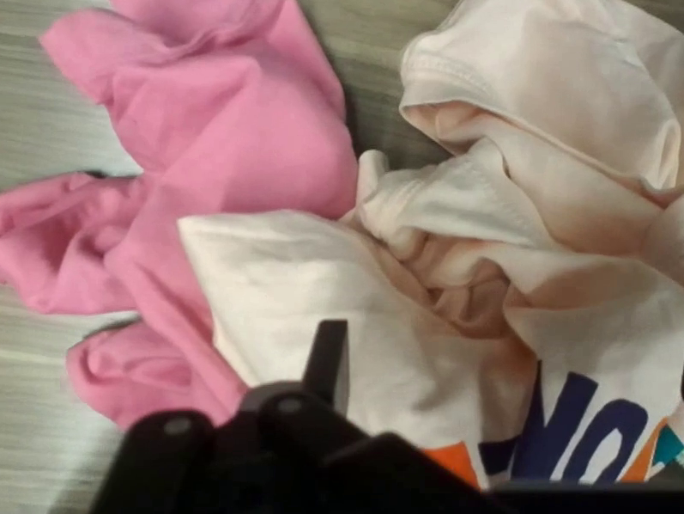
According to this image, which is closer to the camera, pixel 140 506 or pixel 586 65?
pixel 140 506

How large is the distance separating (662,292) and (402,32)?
0.588 feet

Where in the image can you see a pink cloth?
(225,133)

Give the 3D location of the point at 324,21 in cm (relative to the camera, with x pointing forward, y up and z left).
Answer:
(30.4, 11.3, 0.8)

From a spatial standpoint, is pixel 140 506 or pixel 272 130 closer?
pixel 140 506

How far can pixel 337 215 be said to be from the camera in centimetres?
26.2

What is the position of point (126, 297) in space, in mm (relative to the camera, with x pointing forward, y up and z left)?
(253, -16, 83)

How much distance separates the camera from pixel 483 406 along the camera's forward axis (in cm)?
19.6

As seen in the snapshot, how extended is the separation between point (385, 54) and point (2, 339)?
0.24 m

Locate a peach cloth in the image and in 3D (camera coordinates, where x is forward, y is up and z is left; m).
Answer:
(578,54), at (0.269, 0.089, -0.104)

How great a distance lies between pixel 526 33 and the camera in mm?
283

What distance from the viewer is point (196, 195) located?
0.25 m

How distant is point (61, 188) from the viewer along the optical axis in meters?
0.31

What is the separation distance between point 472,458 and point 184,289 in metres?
0.12

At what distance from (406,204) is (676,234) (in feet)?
0.31

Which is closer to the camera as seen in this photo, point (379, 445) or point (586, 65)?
point (379, 445)

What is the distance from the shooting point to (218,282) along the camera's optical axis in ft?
0.70

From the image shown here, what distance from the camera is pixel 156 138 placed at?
0.26 meters

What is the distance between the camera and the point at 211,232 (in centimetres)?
21.6
